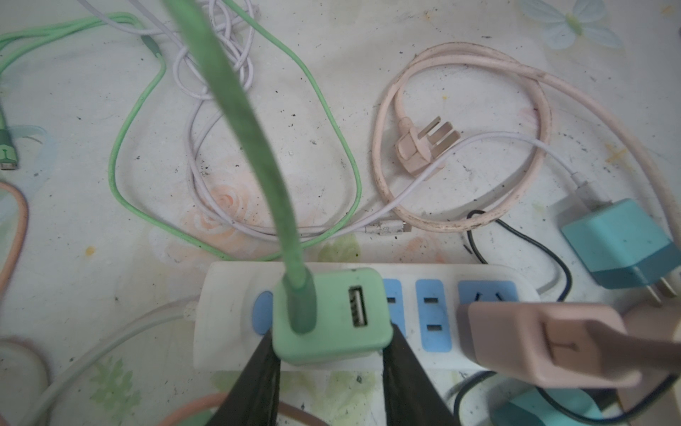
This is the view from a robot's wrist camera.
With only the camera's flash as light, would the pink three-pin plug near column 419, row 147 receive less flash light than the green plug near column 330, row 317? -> Yes
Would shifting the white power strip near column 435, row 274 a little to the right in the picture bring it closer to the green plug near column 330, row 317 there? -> No
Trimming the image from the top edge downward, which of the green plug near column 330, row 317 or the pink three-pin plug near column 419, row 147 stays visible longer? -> The green plug
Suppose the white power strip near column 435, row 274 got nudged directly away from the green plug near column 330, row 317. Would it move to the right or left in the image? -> Right
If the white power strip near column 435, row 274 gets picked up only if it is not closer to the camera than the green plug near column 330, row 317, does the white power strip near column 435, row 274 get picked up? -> Yes
